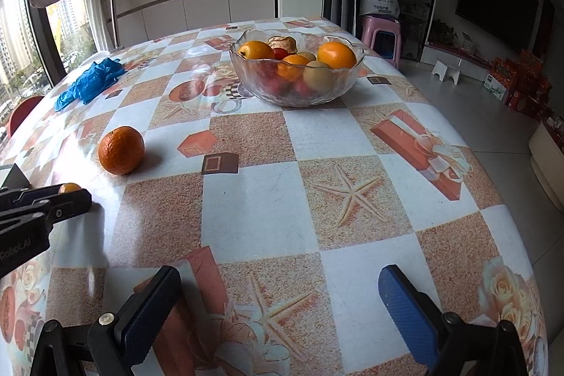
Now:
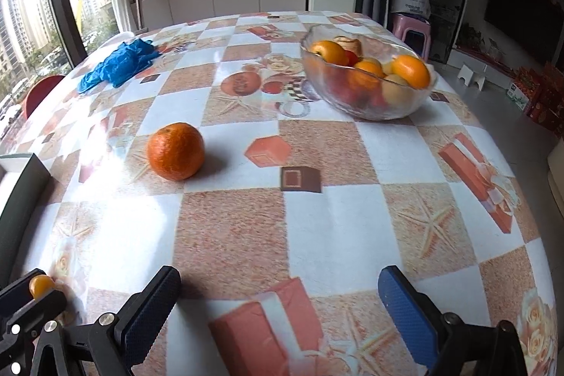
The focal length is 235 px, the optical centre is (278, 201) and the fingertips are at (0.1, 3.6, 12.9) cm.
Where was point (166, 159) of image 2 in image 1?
[110, 155]
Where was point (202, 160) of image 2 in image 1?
[141, 156]
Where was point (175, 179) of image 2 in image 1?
[119, 172]
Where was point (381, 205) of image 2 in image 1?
[296, 179]
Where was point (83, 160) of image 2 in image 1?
[55, 168]
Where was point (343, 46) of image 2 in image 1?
[272, 44]
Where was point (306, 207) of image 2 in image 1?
[221, 186]
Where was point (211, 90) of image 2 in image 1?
[161, 99]
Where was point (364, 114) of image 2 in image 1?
[288, 102]
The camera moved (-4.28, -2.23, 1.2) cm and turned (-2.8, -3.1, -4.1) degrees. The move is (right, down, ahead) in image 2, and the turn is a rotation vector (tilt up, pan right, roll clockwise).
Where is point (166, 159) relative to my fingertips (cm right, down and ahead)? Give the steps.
Match in image 1: (110, 155)
Lens distortion: too large to triangulate
Depth by eye ~ 12.5 cm
Right of the camera ~ -6.6 cm
Down from the camera ~ -2.5 cm
Offset = (right, down, depth) - fingertips = (-6.6, -2.5, 12.5) - (0.1, 3.6, 12.9) = (-6.7, -6.1, -0.4) cm
If I closed now, would that point be between the fingertips? no
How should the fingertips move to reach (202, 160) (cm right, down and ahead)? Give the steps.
Match in image 1: (141, 156)
Lens distortion: too large to triangulate
Depth by eye ~ 14.1 cm
Right of the camera ~ -4.8 cm
Down from the camera ~ -2.6 cm
Offset = (right, down, depth) - fingertips = (-4.8, -2.6, 14.1) - (0.1, 3.6, 12.9) = (-4.9, -6.2, 1.2) cm
If I closed now, would that point be between the fingertips? no
